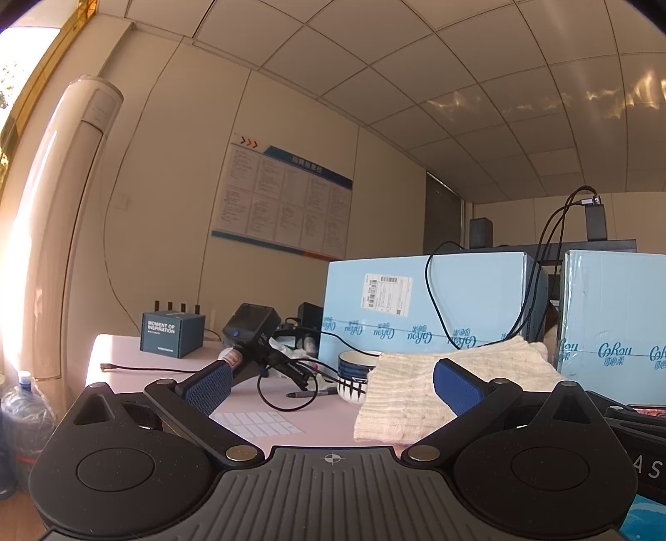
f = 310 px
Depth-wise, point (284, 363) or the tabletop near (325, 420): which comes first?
the tabletop near (325, 420)
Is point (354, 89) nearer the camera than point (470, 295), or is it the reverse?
point (470, 295)
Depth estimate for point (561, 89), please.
1.52 m
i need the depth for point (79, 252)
1.34 m
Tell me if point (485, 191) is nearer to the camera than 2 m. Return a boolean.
false
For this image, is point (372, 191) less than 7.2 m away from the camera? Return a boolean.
true
